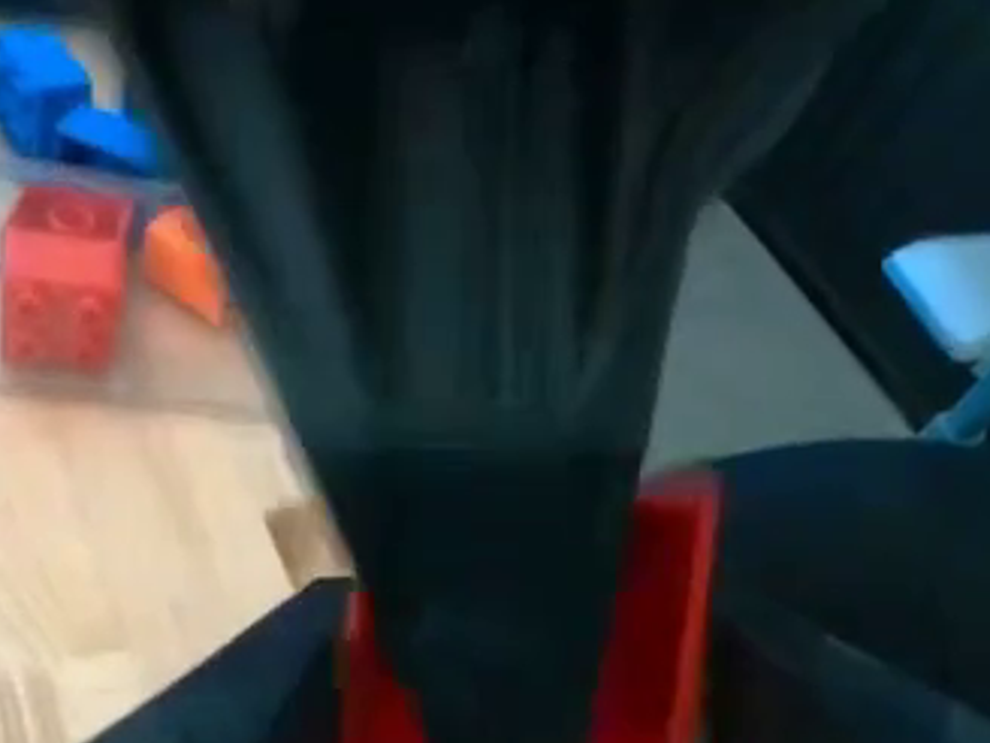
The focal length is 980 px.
the red block located at (64, 237) measured length ... 5.3 cm.
gripper opening for the red block located at (64, 237) ... 3.4 cm.
3D distance between the small orange block located at (176, 261) and the blue block located at (37, 77) ... 7.3 cm.
